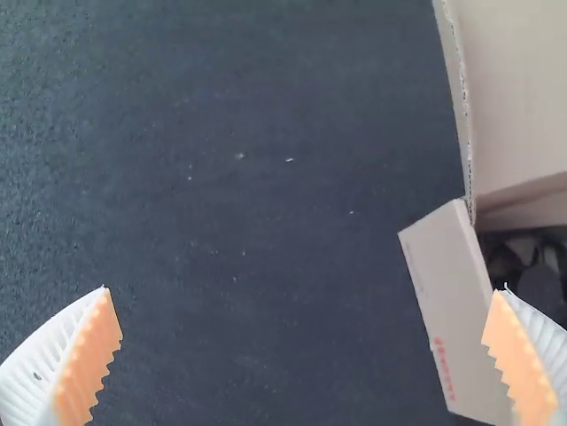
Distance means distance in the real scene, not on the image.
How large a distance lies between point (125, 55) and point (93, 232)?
0.13 metres

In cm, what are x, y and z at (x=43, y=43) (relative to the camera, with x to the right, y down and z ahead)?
(-20.9, -14.1, 31.0)

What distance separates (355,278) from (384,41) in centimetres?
18.7

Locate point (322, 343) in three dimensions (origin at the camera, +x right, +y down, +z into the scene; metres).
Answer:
(0.010, 0.075, 0.292)

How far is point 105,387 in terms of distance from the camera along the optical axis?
263mm

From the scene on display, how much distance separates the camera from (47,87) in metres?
0.30

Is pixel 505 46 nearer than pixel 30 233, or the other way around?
pixel 505 46

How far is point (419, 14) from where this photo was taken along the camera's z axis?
0.37 meters

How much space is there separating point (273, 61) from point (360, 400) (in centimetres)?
23.9

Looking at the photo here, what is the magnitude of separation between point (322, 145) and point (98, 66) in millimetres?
175

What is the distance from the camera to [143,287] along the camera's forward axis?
11.11 inches

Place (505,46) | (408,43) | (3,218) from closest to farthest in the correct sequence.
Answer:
(505,46)
(3,218)
(408,43)

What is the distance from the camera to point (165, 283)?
285 millimetres

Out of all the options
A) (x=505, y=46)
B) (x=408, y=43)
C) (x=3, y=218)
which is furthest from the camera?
(x=408, y=43)

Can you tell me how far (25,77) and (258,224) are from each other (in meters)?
0.22

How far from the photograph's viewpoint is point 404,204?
32.4 cm

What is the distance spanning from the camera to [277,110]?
0.33 m

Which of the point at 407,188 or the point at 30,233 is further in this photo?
the point at 407,188

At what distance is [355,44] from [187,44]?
0.13 m

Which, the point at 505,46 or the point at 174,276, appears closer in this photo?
the point at 505,46

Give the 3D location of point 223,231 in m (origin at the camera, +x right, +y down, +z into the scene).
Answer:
(-0.051, 0.006, 0.299)

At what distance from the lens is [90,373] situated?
0.10 meters

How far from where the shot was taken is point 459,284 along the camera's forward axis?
239mm
